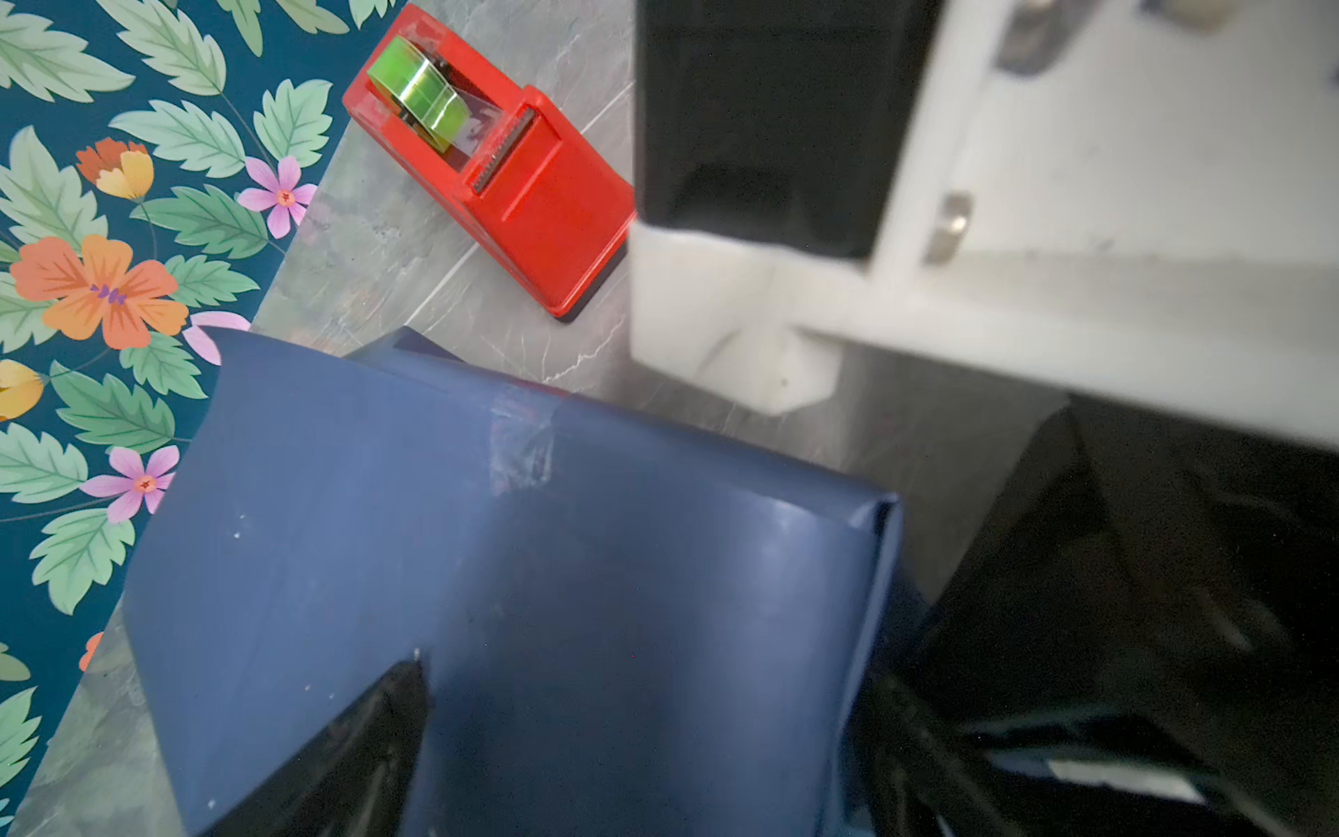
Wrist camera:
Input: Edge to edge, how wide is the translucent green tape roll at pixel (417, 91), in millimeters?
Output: 23 millimeters
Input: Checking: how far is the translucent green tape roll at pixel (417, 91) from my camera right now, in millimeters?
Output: 195 millimeters
